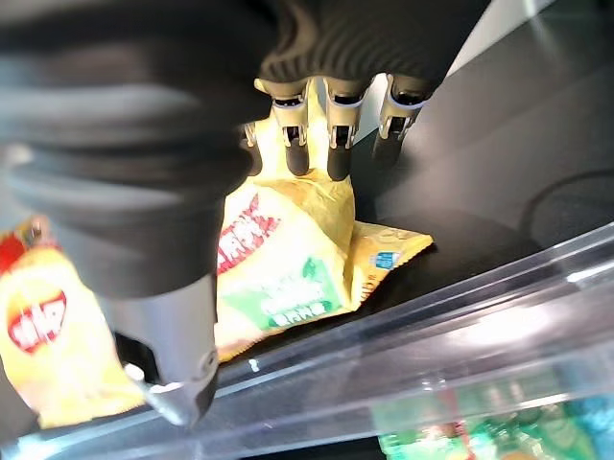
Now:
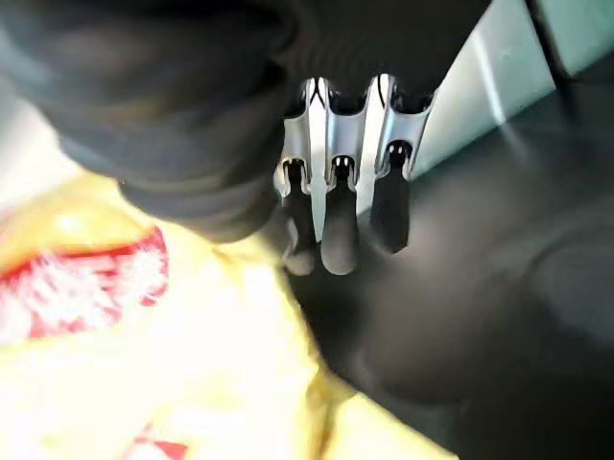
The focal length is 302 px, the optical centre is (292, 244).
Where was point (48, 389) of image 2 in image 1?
hidden
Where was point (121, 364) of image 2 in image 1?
hidden
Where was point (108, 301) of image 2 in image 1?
hidden
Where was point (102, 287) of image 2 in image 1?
hidden
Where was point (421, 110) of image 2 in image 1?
on the gripper
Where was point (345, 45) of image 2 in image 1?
on the gripper
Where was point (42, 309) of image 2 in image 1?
hidden
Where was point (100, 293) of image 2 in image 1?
hidden
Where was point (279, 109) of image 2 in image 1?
on the gripper
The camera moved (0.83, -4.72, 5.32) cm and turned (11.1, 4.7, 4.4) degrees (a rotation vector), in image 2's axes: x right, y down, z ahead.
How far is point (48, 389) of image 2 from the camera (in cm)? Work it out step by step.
In image 1: hidden, so can't triangulate
Depth: about 17.8 cm
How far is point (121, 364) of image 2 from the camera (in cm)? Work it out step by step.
In image 1: hidden, so can't triangulate
Depth: about 17.2 cm
